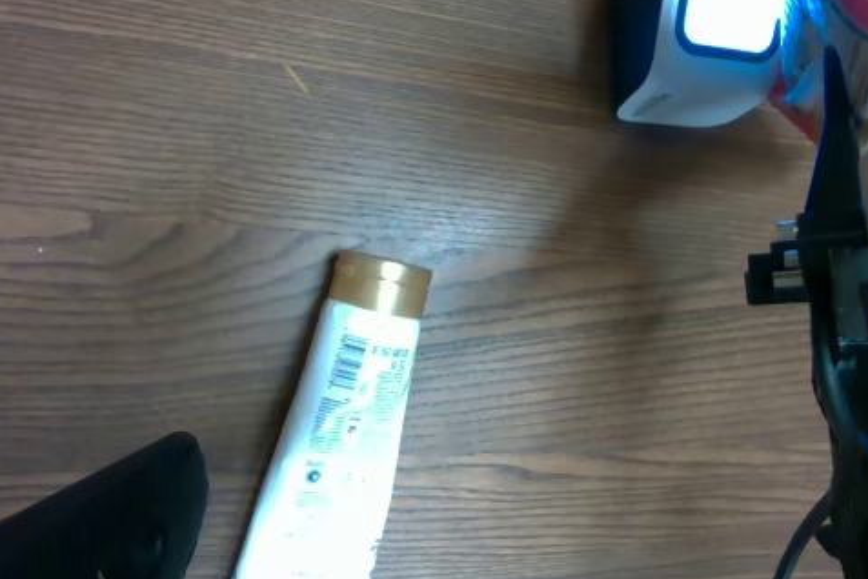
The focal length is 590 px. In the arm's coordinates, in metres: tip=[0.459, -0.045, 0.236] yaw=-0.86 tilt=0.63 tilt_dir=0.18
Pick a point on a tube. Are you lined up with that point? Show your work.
Tube: pixel (322, 501)
Going straight down, the gripper lands at: (362, 358)
Error right in the picture: about -0.016 m
Error up in the picture: about -0.069 m
Picture right, in the arm's axes = (cos(yaw), sin(yaw)) = (cos(-0.86), sin(-0.86)) = (0.652, -0.758)
Picture up, in the arm's axes = (-sin(yaw), cos(yaw)) = (0.758, 0.652)
Move = error right * picture right + error up * picture up = -0.016 * (0.652, -0.758) + (-0.069) * (0.758, 0.652) = (-0.063, -0.033) m
Target = tip + move = (0.459, -0.045) + (-0.063, -0.033) = (0.396, -0.078) m
Distance to move = sqrt((-0.063)^2 + (-0.033)^2) = 0.071 m
Lined up (within 0.02 m)? 0.071 >= 0.02, so no
